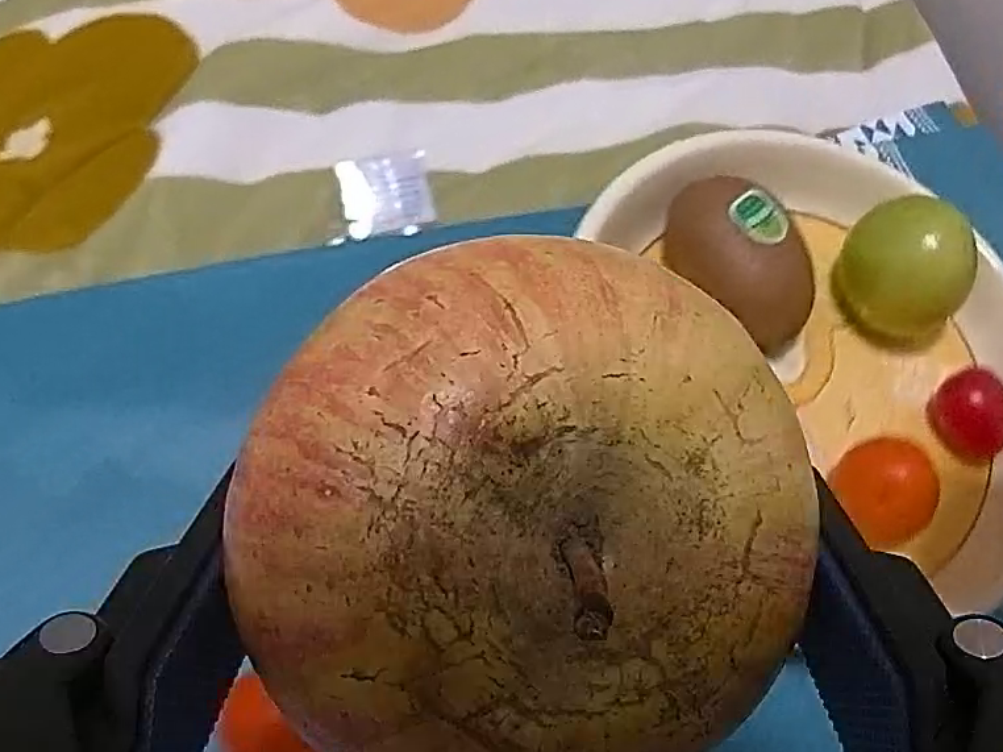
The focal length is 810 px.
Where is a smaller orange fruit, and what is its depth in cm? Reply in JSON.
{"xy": [887, 487], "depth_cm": 22.5}
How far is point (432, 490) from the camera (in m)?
0.069
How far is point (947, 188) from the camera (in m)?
0.356
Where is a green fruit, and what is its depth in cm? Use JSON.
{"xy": [910, 261], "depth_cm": 26.7}
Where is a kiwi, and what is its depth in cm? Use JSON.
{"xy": [733, 237], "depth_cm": 26.7}
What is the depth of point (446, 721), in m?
0.066
